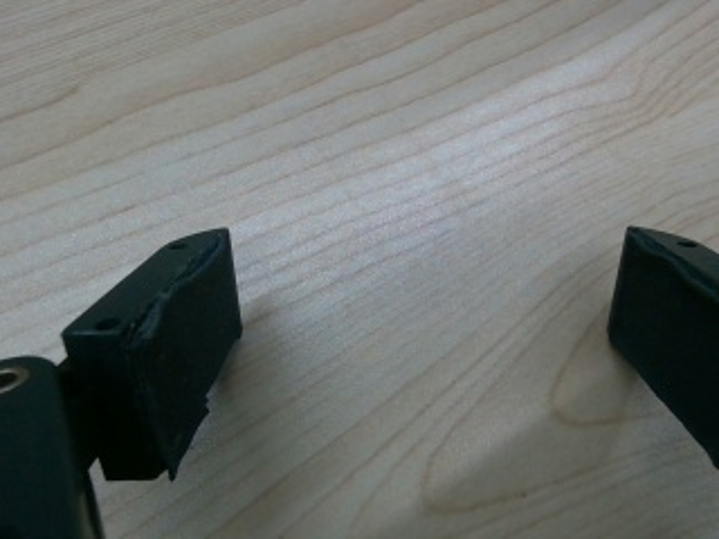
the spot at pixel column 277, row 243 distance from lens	11 centimetres.
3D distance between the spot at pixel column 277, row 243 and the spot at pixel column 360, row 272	2 centimetres.
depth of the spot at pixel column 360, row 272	11 centimetres.
